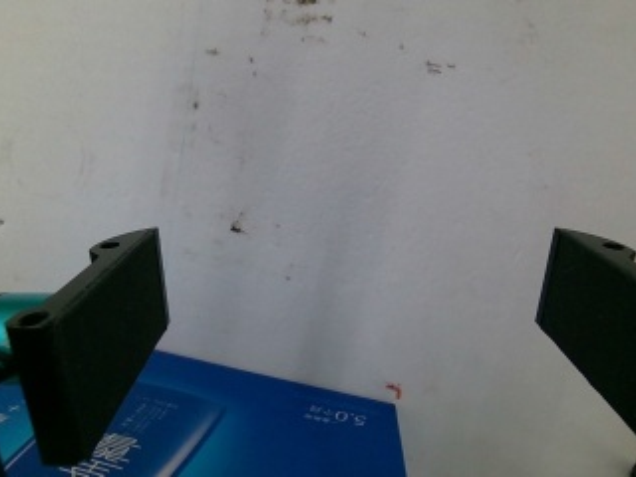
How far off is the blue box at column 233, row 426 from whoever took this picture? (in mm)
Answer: Roughly 208 mm.
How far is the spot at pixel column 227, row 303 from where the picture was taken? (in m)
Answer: I'd estimate 0.263 m.
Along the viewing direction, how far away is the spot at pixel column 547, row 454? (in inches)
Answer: Its depth is about 10.1 in.
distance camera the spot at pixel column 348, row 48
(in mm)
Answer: The camera is 242 mm from the spot at pixel column 348, row 48.
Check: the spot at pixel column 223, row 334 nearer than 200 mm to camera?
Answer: No.
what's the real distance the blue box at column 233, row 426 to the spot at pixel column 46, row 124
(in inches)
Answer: They're about 8.3 in apart.
